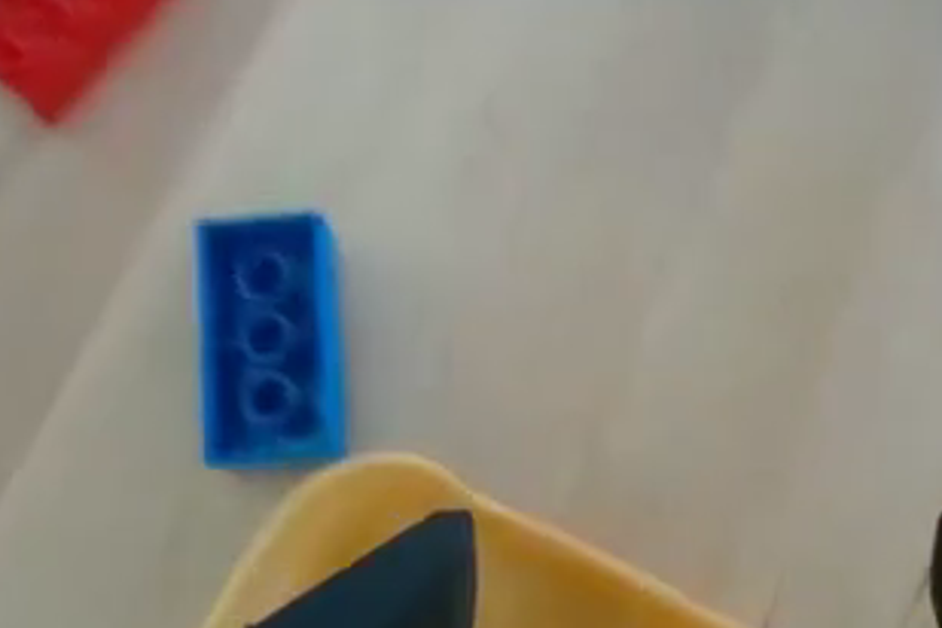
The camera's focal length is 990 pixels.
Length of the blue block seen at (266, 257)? 6.6 cm.
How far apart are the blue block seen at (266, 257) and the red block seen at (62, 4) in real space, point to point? 9.6 cm.
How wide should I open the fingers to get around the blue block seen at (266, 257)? 3.5 cm.
